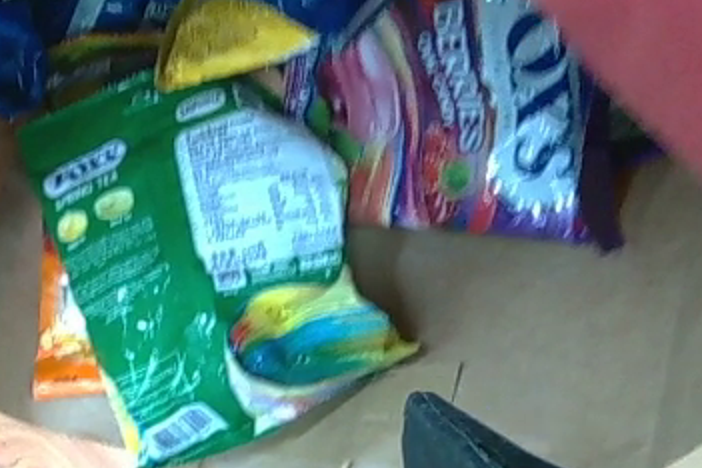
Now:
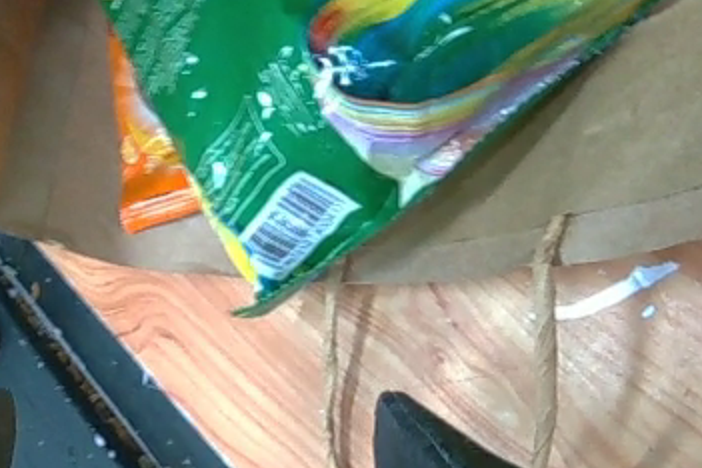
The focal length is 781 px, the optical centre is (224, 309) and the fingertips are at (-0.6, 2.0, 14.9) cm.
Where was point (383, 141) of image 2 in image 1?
[258, 399]
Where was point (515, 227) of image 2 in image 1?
[317, 458]
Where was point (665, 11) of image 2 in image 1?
[405, 368]
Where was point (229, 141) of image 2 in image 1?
[153, 371]
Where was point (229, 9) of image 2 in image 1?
[171, 294]
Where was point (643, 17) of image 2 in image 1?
[395, 368]
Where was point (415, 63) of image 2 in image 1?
[290, 368]
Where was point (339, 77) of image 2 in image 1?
[244, 362]
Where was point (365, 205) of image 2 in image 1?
[230, 427]
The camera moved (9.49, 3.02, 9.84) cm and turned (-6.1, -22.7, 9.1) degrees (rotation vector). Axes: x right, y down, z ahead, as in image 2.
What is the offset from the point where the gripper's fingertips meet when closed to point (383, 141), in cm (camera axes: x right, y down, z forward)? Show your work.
Same point in image 1: (258, 399)
Lens distortion: small
Without the rotation = (258, 399) rotated by (6.1, 22.7, -9.1) degrees = (598, 286)
Disparity in x = 598 - 383 = 215 px
Pixels from centre = 598 - 224 = 374 px
Depth = (focal length * move right - pixels from centre * move ahead) / disparity = (781 * 9.49 - 374 * 9.84) / 215 = (7411.69 - 3680.16) / 215 = 3731.53 / 215 = 17.4 cm
Right of the camera = (x - centre x) * depth / focal length = (383 - 224) * 17.4 / 781 = 3.5 cm
Down from the camera = (y - centre y) * depth / focal length = (141 - 309) * 17.4 / 781 = -3.7 cm
From the fingertips = (right, down, depth) - fingertips = (3.5, -3.7, 17.4) - (-0.6, 2.0, 14.9) = (4.1, -5.7, 2.5) cm
Between the fingers? no
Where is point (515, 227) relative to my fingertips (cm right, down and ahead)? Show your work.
Same point in image 1: (317, 458)
Lens distortion: small
Without the rotation = (317, 458) rotated by (6.1, 22.7, -9.1) degrees = (681, 342)
Disparity in x = 681 - 515 = 166 px
Pixels from centre = 681 - 224 = 457 px
Depth = (focal length * move right - pixels from centre * move ahead) / disparity = (781 * 9.49 - 457 * 9.84) / 166 = (7411.69 - 4496.88) / 166 = 2914.81 / 166 = 17.6 cm
Right of the camera = (x - centre x) * depth / focal length = (515 - 224) * 17.6 / 781 = 6.6 cm
Down from the camera = (y - centre y) * depth / focal length = (227 - 309) * 17.6 / 781 = -1.8 cm
From the fingertips = (right, down, depth) - fingertips = (6.6, -1.8, 17.6) - (-0.6, 2.0, 14.9) = (7.2, -3.8, 2.7) cm
Between the fingers? no
